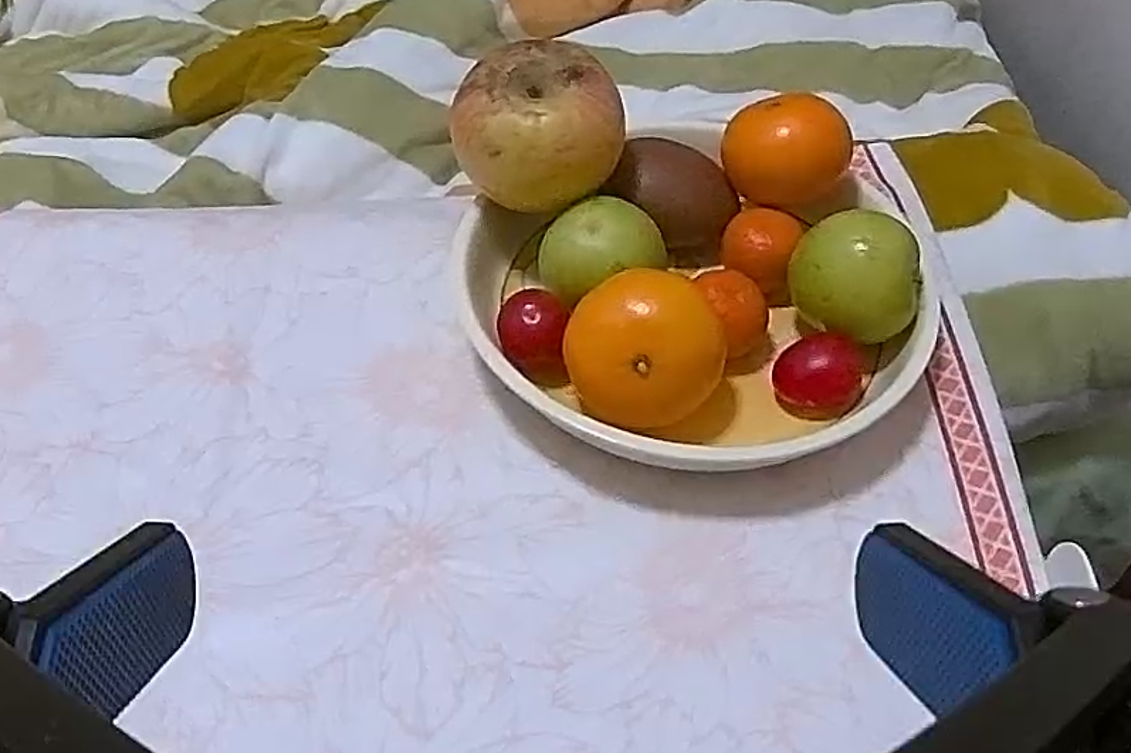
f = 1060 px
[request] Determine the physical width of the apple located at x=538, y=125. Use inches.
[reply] 2.8in
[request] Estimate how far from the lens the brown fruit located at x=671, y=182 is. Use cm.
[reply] 45.1cm
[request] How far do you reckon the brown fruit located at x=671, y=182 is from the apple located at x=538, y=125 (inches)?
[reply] 2.9in
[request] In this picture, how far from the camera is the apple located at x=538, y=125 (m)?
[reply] 0.411m
